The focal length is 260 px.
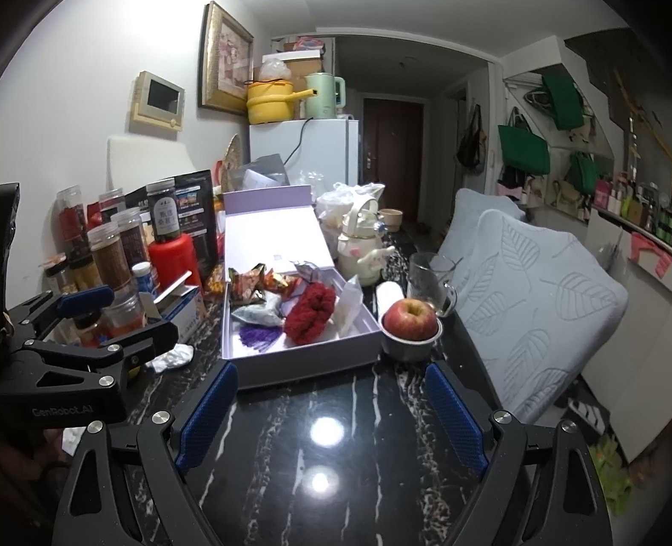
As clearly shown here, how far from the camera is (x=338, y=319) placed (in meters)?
0.426

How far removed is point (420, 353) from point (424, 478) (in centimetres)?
18.1

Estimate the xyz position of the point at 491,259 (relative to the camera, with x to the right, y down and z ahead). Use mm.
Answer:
(365, -37, 541)

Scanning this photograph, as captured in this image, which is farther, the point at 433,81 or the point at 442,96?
the point at 442,96

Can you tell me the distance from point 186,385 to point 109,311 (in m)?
0.181

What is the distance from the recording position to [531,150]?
1370 millimetres

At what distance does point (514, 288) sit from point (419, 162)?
3731mm

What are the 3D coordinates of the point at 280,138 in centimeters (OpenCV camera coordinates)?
(-25.4, -62.2, 107.9)

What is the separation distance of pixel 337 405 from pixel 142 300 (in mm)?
332

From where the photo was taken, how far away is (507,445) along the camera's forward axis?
0.059 m

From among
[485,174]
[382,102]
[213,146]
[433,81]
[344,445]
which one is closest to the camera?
[344,445]

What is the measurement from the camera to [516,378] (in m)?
0.363

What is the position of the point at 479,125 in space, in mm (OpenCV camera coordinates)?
(1256, -1316, 1784)

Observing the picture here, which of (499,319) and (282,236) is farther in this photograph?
(282,236)

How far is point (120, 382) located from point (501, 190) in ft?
7.052

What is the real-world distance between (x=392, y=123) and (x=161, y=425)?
417.0cm

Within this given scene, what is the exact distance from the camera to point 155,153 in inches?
22.06

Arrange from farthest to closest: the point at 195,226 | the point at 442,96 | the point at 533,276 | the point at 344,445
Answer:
the point at 442,96 > the point at 195,226 > the point at 533,276 > the point at 344,445

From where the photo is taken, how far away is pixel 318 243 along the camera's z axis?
1.905 ft

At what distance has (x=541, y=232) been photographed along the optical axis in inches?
17.45

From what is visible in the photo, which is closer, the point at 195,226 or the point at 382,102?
the point at 195,226

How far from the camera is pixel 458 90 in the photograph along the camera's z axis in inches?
84.59

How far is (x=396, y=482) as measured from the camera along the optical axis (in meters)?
0.203
